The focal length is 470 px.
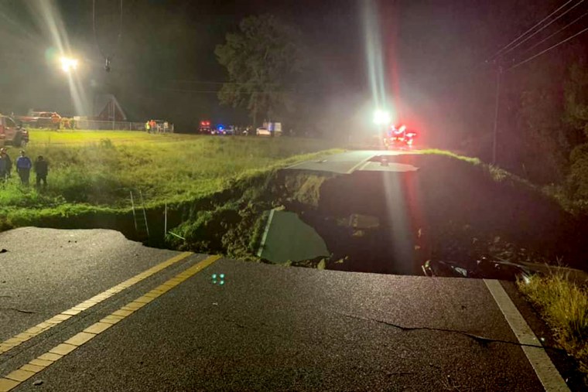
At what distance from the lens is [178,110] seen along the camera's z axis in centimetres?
7325

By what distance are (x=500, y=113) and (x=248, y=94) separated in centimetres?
3347

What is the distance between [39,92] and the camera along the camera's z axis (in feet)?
184

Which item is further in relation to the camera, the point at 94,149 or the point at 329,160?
the point at 94,149

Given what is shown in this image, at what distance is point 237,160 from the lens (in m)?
23.2

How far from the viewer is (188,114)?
74625mm

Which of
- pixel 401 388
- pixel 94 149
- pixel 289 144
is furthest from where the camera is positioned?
pixel 289 144

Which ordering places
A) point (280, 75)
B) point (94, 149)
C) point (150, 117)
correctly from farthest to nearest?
point (150, 117)
point (280, 75)
point (94, 149)

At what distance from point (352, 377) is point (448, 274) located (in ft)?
11.5

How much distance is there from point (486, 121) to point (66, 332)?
42.5 metres

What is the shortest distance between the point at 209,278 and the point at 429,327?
2.79 m

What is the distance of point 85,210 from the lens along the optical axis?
11406mm

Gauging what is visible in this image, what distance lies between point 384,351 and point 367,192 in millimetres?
7206

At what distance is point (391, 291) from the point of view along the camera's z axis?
5.52m

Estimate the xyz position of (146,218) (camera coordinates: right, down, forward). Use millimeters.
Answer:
(-3571, 544, 11484)

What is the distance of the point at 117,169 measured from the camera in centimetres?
1869

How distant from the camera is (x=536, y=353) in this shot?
12.8ft

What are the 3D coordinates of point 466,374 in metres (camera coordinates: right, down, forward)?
(1.28, 1.33, 3.53)

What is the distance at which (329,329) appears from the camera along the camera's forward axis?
4.34 metres

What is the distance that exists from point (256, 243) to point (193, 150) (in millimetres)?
19160

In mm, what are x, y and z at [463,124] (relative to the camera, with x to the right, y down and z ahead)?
(15998, -6705, 44656)

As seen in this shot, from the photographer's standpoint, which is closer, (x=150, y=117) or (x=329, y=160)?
(x=329, y=160)

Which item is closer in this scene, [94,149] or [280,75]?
[94,149]
